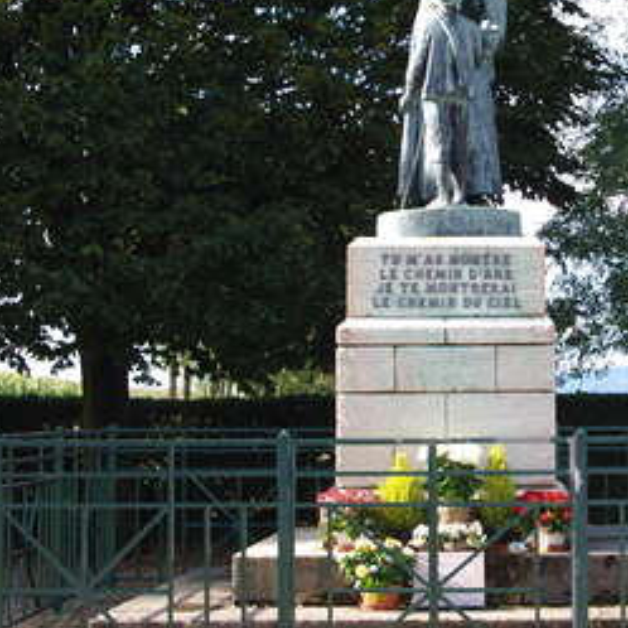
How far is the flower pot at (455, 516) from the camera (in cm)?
964.1
